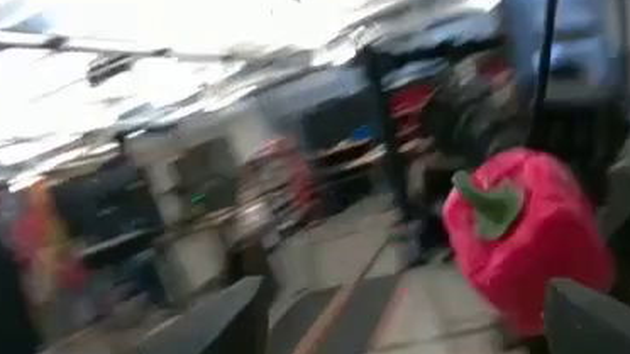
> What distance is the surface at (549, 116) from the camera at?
0.37m.
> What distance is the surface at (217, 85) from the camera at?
5.44m.
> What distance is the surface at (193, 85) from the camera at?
5.39m.
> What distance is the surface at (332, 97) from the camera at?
5.60m.
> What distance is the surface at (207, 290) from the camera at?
4.68m.
